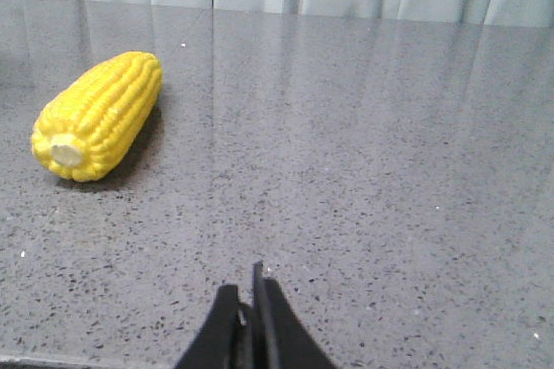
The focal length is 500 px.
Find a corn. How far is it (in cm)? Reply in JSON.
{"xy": [85, 130], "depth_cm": 26.8}
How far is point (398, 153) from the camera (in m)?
0.347
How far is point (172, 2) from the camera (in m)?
0.740
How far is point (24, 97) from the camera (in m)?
0.407
